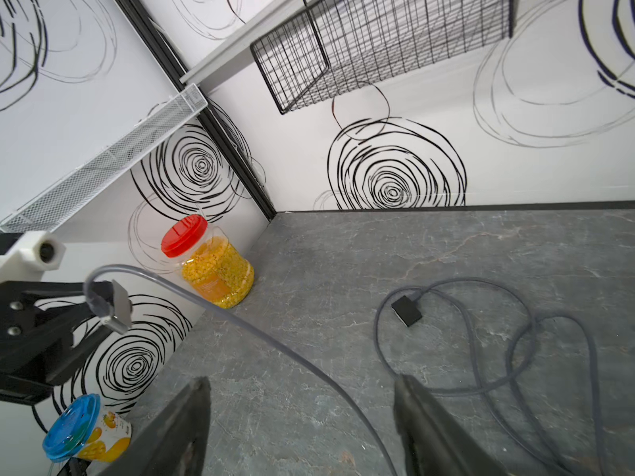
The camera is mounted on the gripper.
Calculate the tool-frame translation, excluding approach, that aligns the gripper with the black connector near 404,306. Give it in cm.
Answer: right: 15.7 and down: 19.0
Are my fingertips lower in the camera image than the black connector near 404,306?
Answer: yes
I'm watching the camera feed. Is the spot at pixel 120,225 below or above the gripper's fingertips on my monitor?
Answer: above
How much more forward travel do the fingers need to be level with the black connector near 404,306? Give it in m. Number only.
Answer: 0.269
